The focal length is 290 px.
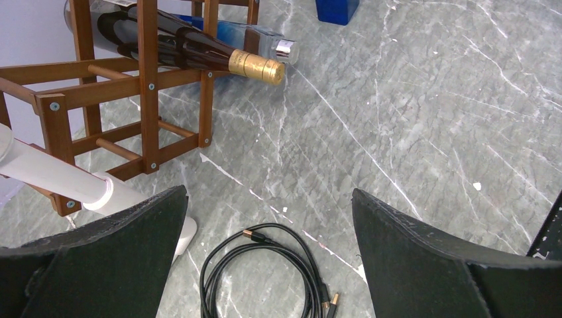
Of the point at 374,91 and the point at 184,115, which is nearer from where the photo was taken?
the point at 374,91

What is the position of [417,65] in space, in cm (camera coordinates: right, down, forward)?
(21.2, -14.6, 43.8)

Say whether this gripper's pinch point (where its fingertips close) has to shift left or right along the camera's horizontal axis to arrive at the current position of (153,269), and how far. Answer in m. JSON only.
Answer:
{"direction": "left", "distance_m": 0.044}

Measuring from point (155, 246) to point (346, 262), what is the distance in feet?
0.945

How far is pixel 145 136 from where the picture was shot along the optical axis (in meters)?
0.356

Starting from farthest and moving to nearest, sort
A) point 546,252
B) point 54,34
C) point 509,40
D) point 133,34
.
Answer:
point 54,34 → point 509,40 → point 133,34 → point 546,252

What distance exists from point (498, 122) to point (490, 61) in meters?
0.102

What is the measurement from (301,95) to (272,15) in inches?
8.29

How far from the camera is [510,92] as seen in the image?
15.22 inches

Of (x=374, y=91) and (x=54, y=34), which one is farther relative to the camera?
(x=54, y=34)

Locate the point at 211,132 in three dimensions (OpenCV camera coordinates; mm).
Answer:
(-116, -48, 483)

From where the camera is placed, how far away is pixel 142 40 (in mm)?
310

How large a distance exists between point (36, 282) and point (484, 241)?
0.396 m

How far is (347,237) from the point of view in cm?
36.3

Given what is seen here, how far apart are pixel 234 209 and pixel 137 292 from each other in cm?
31.9

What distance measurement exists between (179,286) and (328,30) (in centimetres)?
47.9

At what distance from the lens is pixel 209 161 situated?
46.0cm

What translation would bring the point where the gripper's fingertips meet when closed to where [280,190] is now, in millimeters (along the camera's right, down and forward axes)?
(7, 25, 261)

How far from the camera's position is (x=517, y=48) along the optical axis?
16.14 inches

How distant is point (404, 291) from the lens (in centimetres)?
8.7

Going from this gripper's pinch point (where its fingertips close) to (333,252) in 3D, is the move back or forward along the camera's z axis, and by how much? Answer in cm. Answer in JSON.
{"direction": "forward", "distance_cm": 21.1}

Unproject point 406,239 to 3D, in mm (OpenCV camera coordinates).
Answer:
(38, 24, 86)

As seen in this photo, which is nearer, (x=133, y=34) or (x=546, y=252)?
(x=546, y=252)

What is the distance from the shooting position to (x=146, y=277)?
0.346ft

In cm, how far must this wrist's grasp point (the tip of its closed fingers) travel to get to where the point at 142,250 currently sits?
6.6

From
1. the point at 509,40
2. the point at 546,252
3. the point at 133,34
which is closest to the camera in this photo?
the point at 546,252

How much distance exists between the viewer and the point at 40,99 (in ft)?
0.795
